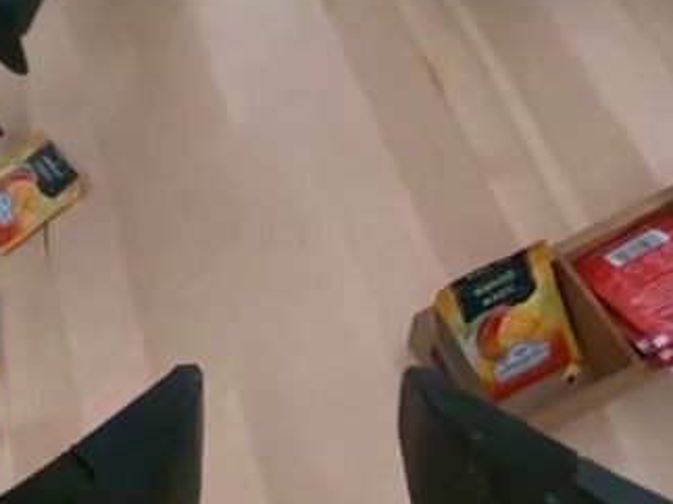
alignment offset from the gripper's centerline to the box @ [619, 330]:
Right by 17.7 cm, down by 8.0 cm
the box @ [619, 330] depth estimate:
33.6 cm
